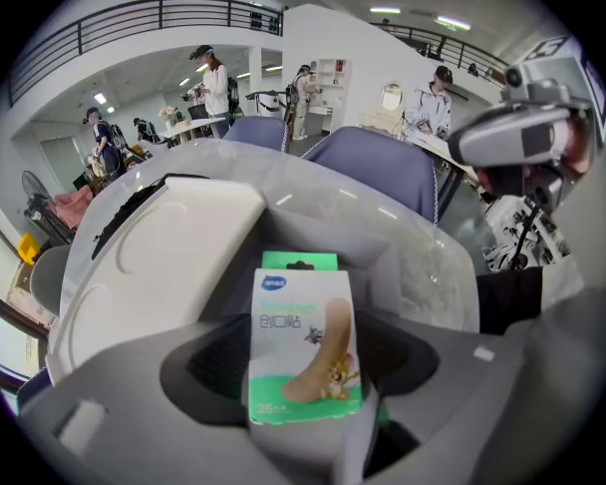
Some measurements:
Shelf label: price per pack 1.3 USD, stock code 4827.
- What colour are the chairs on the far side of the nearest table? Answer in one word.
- Blue
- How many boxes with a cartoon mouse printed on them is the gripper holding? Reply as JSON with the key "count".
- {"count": 1}
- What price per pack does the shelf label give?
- 1.3 USD
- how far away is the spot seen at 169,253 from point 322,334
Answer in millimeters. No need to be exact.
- Roughly 120 mm
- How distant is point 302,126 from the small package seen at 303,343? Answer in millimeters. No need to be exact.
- Roughly 3709 mm
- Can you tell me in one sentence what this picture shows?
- A gripper holds a small green and white box of bandages over a table, while several people wearing caps stand around other tables in a bright room with a railed upper level.
